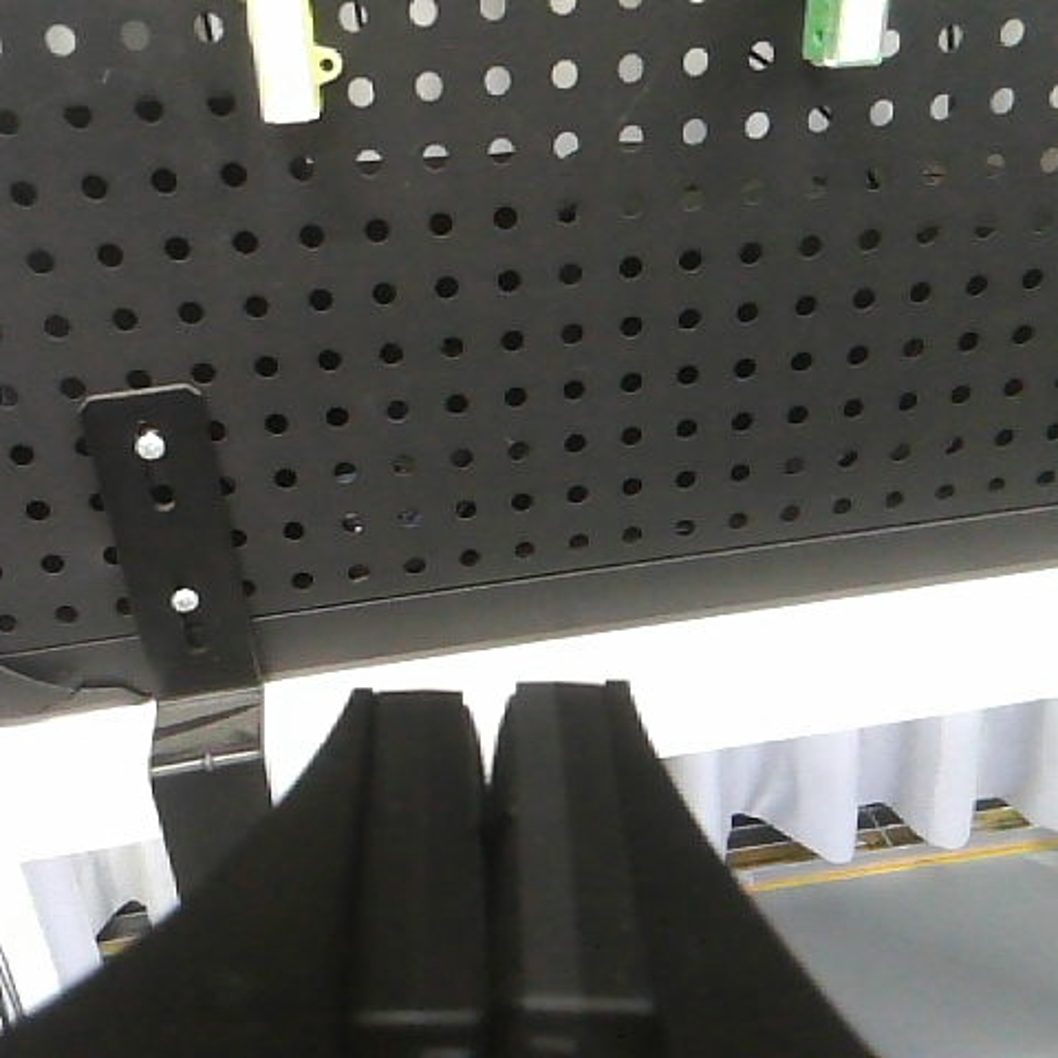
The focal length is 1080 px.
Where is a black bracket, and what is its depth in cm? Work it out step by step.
Position in the image: (175, 552)
Opposite edges: (141, 642), (249, 620)
Span in the image = sqrt((249 - 141)**2 + (642 - 620)**2) = 110 px
Physical span ~ 3.0 cm
Distance from the camera = focal length * physical span / span in the image = 1080 * 3.0 / 110 = 29.5 cm
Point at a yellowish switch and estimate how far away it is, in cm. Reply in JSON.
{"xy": [285, 56], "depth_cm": 23.1}
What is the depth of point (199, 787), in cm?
29.2
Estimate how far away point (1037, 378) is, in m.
0.317
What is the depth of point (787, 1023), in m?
0.066
